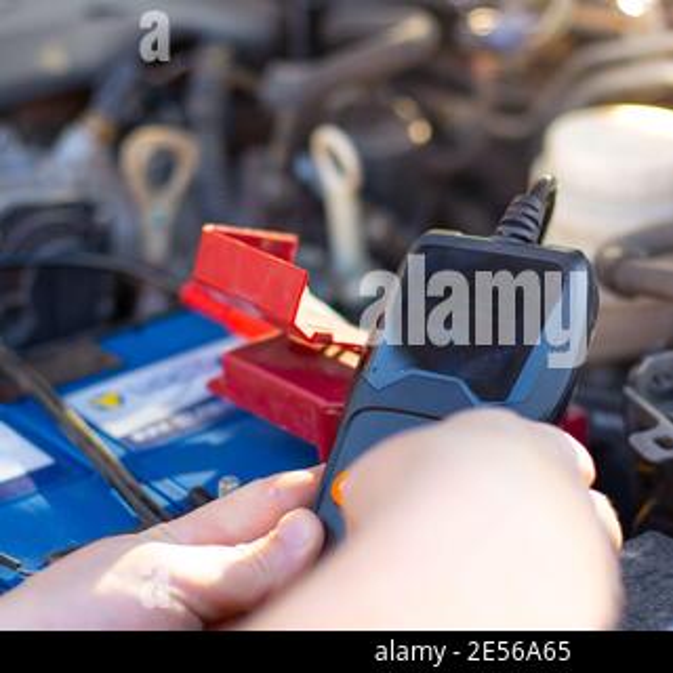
Please report the distance between the lens and the point at x=120, y=190. Measure in inches. Answer in JSON.
Answer:
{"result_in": 53.6}
From the camera, how far is the black battery tester seen at x=472, y=362 (inches)? Answer in JSON.
Answer:
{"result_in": 30.1}
From the camera, how far is the white reservoir cap seen at x=625, y=171 (inches)? Answer in JSON.
Answer:
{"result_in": 42.2}
